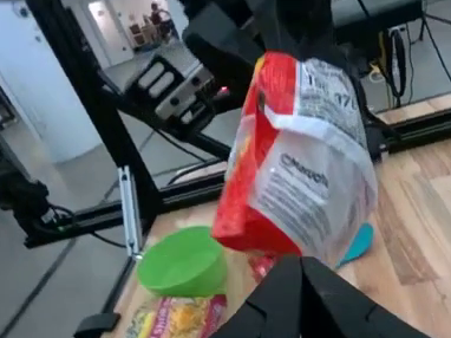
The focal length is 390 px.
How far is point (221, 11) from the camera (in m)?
0.215
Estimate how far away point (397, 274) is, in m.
0.416
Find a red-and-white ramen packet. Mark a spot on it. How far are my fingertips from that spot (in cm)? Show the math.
Where the fingertips would meet: pixel (301, 270), depth ≈ 10.9 cm
Red-and-white ramen packet: pixel (300, 193), depth ≈ 13.9 cm
Ahead = object depth - fingertip depth = 13.9 - 10.9 = 3.0 cm
Right of the fingertips ≈ 0.3 cm
Down from the fingertips ≈ -2.3 cm
Distance = √(ahead² + right² + down²) = √(3.0² + 0.3² + (-2.3)²) = 3.8 cm
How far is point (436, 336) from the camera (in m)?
0.341
